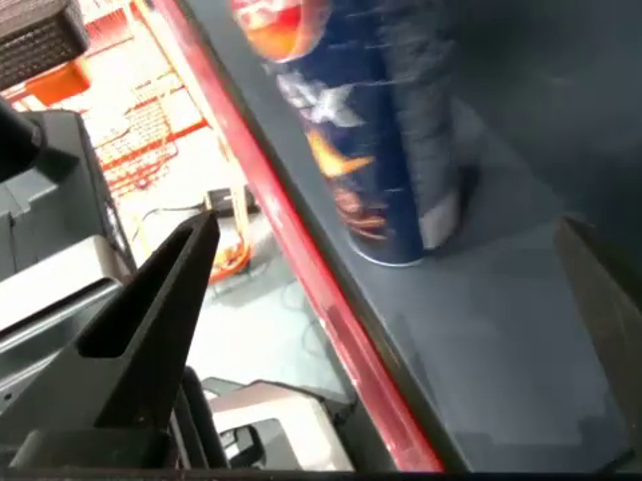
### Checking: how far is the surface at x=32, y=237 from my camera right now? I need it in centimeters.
approx. 42.4 cm

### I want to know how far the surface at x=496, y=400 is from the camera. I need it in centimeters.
approx. 20.4 cm

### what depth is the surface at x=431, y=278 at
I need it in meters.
approx. 0.242 m

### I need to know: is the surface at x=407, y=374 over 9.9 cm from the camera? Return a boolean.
true

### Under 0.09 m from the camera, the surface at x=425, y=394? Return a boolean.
false

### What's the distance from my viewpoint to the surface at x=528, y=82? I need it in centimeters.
approx. 28.8 cm

